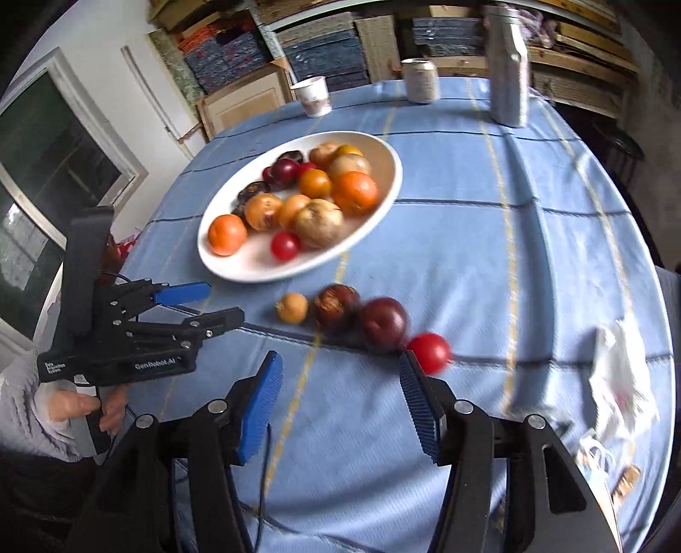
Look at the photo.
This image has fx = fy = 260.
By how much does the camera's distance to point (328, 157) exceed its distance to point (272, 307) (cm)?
5.0 centimeters.
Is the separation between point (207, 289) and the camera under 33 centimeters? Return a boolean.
True
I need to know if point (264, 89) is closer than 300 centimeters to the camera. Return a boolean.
True
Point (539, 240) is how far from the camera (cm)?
18.9 centimeters.
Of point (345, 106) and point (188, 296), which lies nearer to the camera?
Point (188, 296).
